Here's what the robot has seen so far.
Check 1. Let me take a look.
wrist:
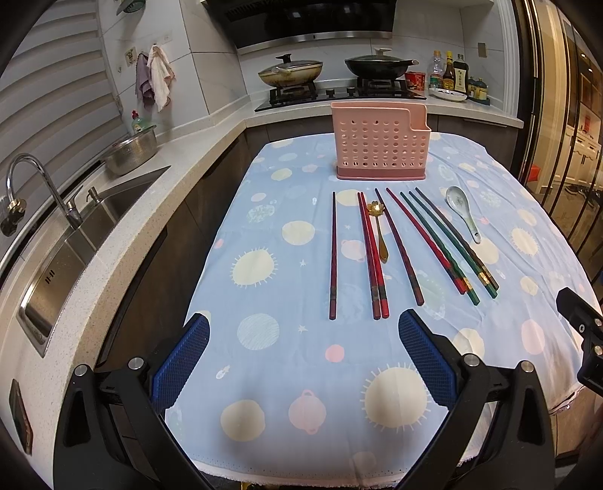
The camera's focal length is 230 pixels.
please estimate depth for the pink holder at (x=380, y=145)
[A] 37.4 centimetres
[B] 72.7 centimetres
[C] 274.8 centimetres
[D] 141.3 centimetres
[A] 37.4 centimetres
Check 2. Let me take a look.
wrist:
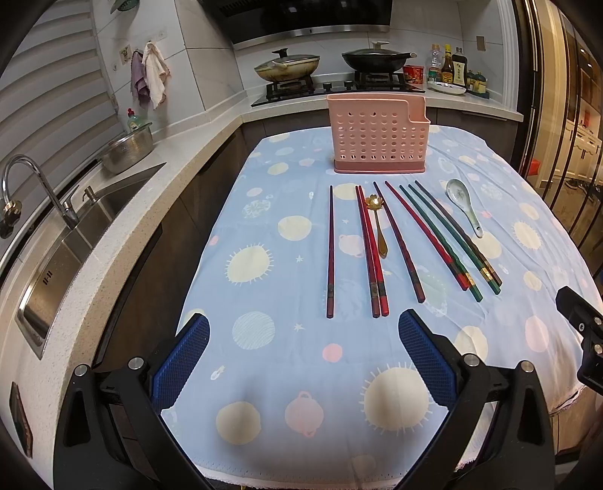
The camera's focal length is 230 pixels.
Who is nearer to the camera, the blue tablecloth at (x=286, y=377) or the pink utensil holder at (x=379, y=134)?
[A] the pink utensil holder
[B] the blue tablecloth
[B] the blue tablecloth
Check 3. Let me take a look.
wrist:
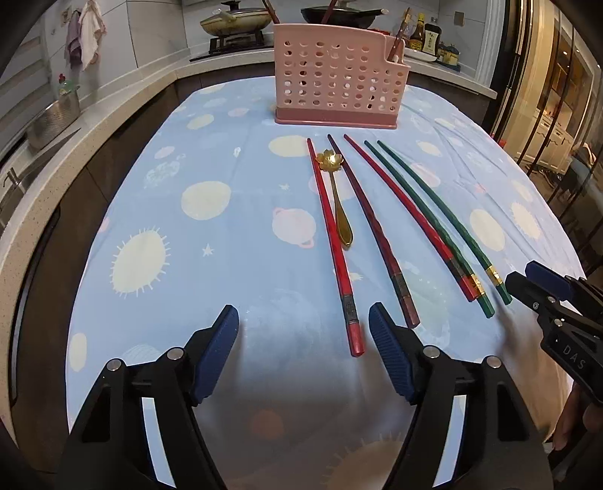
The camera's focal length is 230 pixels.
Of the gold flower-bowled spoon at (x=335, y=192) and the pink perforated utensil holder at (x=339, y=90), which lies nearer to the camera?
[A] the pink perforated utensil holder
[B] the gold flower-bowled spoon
[B] the gold flower-bowled spoon
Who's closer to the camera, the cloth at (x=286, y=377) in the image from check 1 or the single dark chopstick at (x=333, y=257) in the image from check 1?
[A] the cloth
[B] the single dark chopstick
[A] the cloth
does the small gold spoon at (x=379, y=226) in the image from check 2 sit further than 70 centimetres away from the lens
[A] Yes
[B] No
[B] No
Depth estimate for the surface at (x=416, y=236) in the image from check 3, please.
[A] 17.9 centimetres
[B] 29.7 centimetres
[A] 17.9 centimetres
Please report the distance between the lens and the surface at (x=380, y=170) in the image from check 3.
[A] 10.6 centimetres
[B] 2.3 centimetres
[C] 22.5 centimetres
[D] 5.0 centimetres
[C] 22.5 centimetres
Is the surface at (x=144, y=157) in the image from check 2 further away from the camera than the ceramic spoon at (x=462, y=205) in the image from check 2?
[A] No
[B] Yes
[B] Yes
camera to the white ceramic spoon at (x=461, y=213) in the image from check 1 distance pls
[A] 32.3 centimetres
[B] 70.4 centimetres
[A] 32.3 centimetres
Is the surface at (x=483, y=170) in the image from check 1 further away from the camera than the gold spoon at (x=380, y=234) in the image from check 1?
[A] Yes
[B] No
[A] Yes
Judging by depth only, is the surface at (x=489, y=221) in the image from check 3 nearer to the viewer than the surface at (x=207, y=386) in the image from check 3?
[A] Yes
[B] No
[B] No
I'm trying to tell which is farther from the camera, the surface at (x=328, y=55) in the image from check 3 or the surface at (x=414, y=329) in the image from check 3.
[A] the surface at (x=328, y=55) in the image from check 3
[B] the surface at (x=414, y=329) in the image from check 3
[A] the surface at (x=328, y=55) in the image from check 3
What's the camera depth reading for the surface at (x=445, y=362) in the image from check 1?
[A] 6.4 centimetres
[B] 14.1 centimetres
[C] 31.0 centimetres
[A] 6.4 centimetres
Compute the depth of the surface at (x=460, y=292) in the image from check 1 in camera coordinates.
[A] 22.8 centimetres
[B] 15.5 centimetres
[A] 22.8 centimetres
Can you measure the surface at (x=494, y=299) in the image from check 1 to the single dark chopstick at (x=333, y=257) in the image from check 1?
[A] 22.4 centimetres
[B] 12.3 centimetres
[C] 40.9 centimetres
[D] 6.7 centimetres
[A] 22.4 centimetres
